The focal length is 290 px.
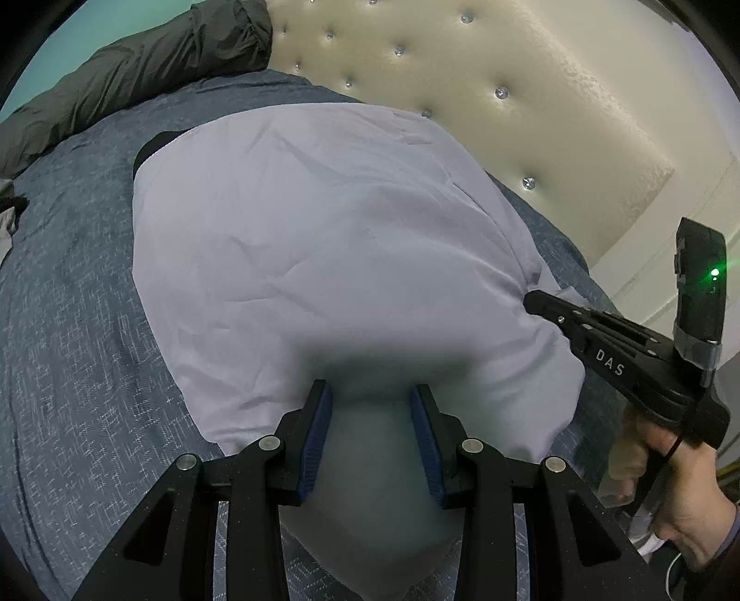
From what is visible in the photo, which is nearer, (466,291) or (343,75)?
(466,291)

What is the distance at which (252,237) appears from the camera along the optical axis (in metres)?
0.127

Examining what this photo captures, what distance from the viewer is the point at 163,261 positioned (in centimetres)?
12.9

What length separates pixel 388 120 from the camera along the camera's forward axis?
0.187 metres

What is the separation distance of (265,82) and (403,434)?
0.719 m

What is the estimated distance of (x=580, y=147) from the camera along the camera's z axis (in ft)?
0.796

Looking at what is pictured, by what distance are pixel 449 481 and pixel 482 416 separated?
0.057m

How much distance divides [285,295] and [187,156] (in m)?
0.139

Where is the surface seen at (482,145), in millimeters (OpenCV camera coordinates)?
(161, -247, 342)

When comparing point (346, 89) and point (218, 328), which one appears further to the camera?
point (346, 89)

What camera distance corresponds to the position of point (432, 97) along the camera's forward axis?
0.344m

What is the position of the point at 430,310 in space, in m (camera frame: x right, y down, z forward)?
(0.025, -0.001, 0.124)

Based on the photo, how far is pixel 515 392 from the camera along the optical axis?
0.119 m

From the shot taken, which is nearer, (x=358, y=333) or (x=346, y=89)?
(x=358, y=333)

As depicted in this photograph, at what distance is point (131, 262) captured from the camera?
19.2cm

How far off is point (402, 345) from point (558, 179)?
0.350 meters

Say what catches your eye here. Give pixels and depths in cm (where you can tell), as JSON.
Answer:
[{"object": "blue bedspread", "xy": [69, 323]}, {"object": "dark rolled cover", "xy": [138, 70]}, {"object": "cream tufted headboard", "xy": [508, 93], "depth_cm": 26.6}, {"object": "lavender garment", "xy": [324, 230], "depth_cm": 12.8}]

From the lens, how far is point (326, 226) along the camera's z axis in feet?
0.420
